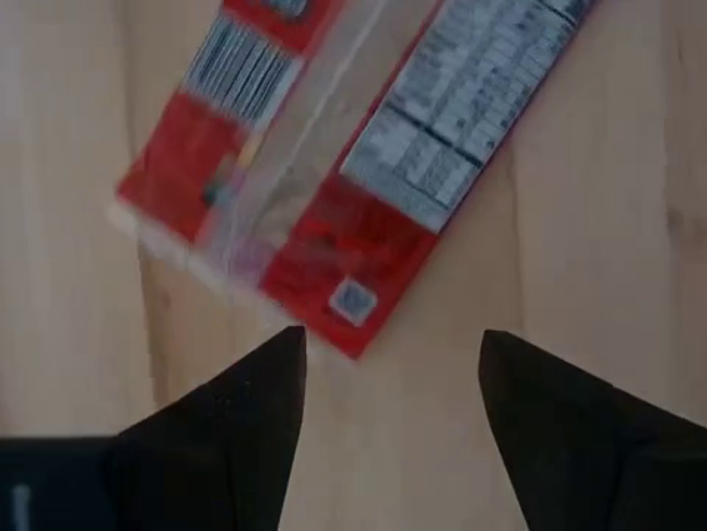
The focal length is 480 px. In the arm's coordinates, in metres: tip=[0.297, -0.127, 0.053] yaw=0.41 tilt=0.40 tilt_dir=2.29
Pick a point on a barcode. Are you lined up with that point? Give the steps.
Barcode: at (243, 71)
Going straight down, the gripper lands at: (408, 327)
Error right in the image ≈ -0.055 m
Error up in the image ≈ 0.089 m
Image right, in the arm's axes = (cos(yaw), sin(yaw)) = (cos(0.41), sin(0.41)) = (0.917, 0.399)
Image up, in the arm's axes = (-sin(yaw), cos(yaw)) = (-0.399, 0.917)
Move = error right × image right + error up × image up = -0.055 × (0.917, 0.399) + 0.089 × (-0.399, 0.917) = (-0.086, 0.060) m
Goal = tip + move = (0.297, -0.127) + (-0.086, 0.060) = (0.211, -0.067) m
Length of the move = √((-0.086)² + 0.060²) = 0.105 m
Lined up (within 0.02 m)? 0.105 ≥ 0.02, so no
